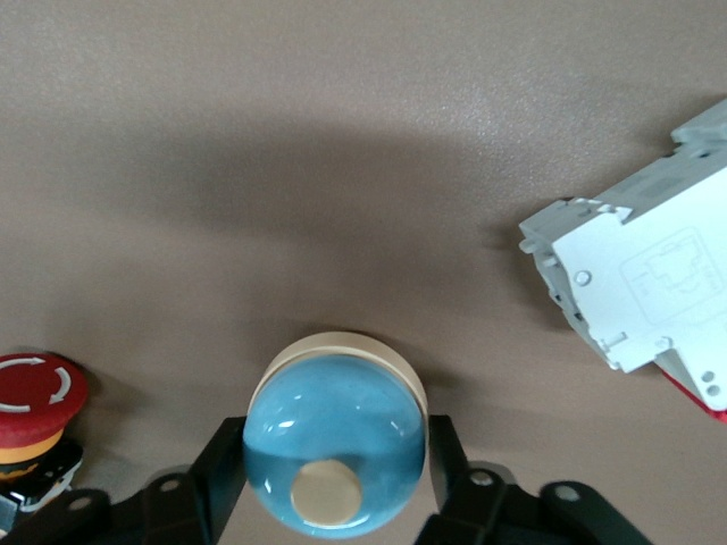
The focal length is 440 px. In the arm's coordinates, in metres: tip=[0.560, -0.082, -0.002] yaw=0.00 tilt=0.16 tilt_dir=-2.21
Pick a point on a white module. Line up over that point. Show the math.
White module: at (636, 284)
Spot straight below the gripper: (337, 434)
Error right in the image ≈ 0.083 m
Error up in the image ≈ 0.067 m
Image right, in the arm's axes = (cos(yaw), sin(yaw)) = (cos(0.00), sin(0.00)) = (1.000, 0.000)
Image up, in the arm's axes = (-sin(yaw), cos(yaw)) = (0.000, 1.000)
Move = error right * image right + error up * image up = 0.083 * (1.000, 0.000) + 0.067 * (0.000, 1.000) = (0.083, 0.067) m
New position = tip + move = (0.560, -0.082) + (0.083, 0.067) = (0.643, -0.015) m
Length of the move = sqrt(0.083^2 + 0.067^2) = 0.107 m
Lined up before moving (within 0.02 m)? 0.107 >= 0.02, so no
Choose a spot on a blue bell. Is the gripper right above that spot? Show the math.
Blue bell: at (329, 409)
Spot straight below the gripper: (337, 434)
Error right in the image ≈ 0.003 m
Error up in the image ≈ 0.029 m
Image right, in the arm's axes = (cos(yaw), sin(yaw)) = (cos(0.00), sin(0.00)) = (1.000, 0.000)
Image up, in the arm's axes = (-sin(yaw), cos(yaw)) = (0.000, 1.000)
Move = error right * image right + error up * image up = 0.003 * (1.000, 0.000) + 0.029 * (0.000, 1.000) = (0.003, 0.029) m
New position = tip + move = (0.560, -0.082) + (0.003, 0.029) = (0.563, -0.053) m
Length of the move = sqrt(0.003^2 + 0.029^2) = 0.029 m
Lined up (within 0.02 m)? 0.029 >= 0.02, so no
